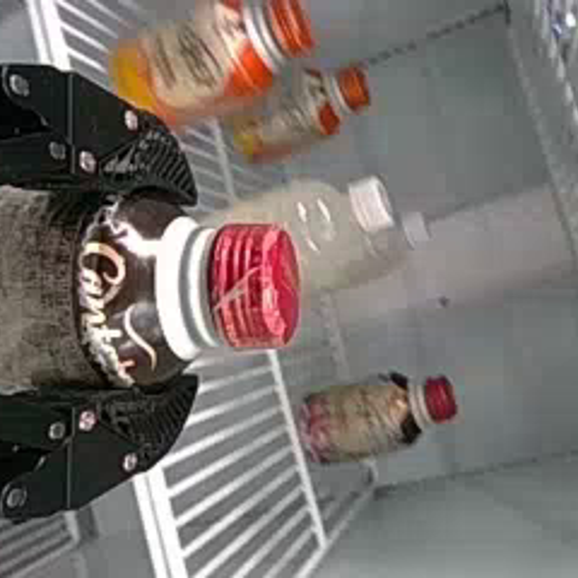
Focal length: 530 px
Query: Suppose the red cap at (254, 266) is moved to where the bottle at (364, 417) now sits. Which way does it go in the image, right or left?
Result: right
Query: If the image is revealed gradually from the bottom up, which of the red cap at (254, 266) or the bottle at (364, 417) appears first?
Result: the bottle
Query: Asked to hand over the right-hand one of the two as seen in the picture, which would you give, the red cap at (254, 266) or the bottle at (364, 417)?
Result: the bottle
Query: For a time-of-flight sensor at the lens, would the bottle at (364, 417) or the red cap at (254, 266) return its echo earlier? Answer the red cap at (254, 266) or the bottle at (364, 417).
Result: the red cap
